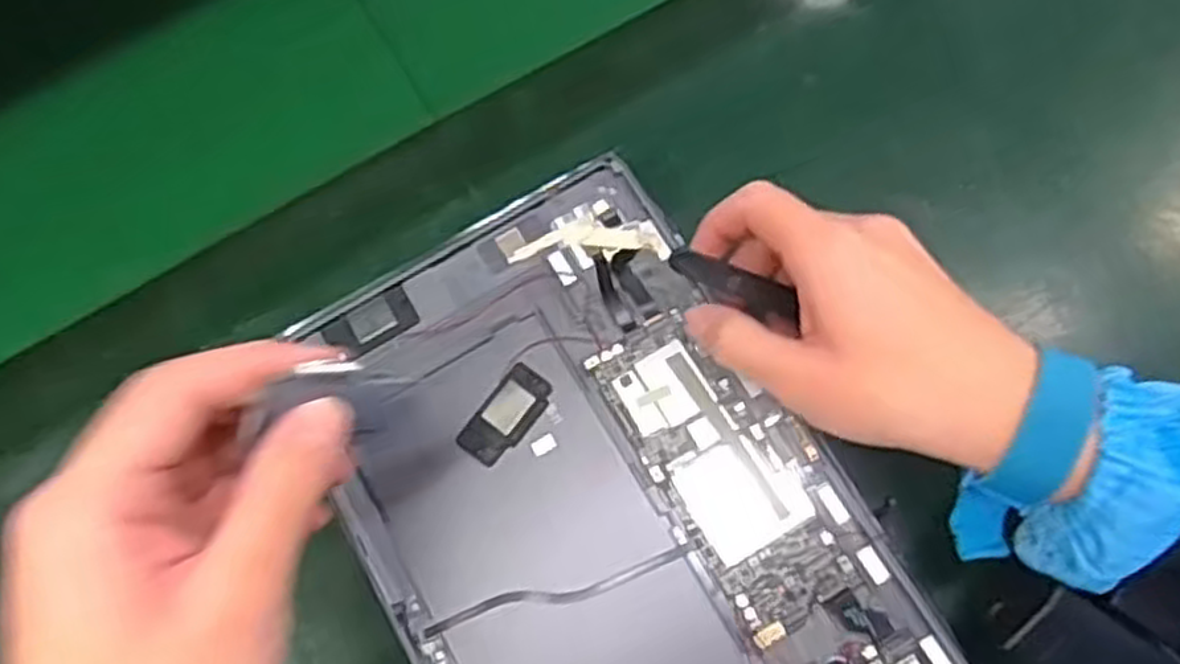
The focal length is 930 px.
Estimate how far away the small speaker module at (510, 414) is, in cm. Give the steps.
Opposite edges: (539, 374), (472, 457)
True size ≈ 4.1 cm
Apparent size = √((539 - 472)² + (457 - 374)²) = 107 px
Depth = focal length · true size / apparent size = 930 · 4.1 / 107 = 35.6 cm
